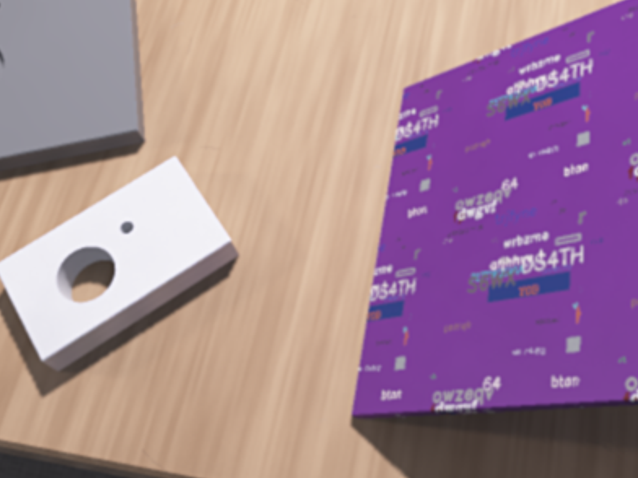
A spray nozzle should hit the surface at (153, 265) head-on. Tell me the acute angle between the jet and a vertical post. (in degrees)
0
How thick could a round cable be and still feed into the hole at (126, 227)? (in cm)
0.5
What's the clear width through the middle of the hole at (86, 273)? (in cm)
2.2
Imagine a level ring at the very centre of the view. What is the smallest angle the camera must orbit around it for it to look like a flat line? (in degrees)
65
